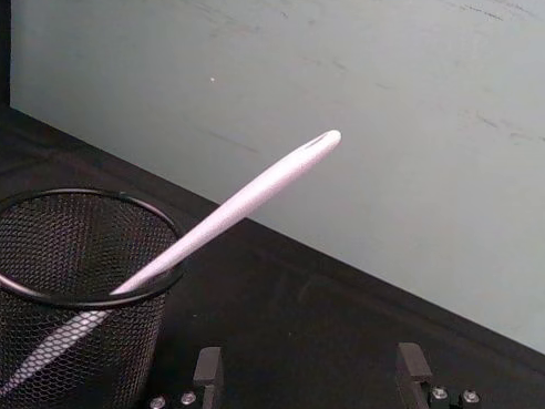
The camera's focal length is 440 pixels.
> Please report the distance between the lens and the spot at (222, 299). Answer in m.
About 0.341 m
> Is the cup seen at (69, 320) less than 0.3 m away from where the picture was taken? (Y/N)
Y
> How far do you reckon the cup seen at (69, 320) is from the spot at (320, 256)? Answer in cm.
About 28.4 cm
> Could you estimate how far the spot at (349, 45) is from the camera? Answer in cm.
About 64.7 cm
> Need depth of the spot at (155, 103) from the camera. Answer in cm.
About 78.6 cm
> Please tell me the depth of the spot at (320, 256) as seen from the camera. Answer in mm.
About 427 mm
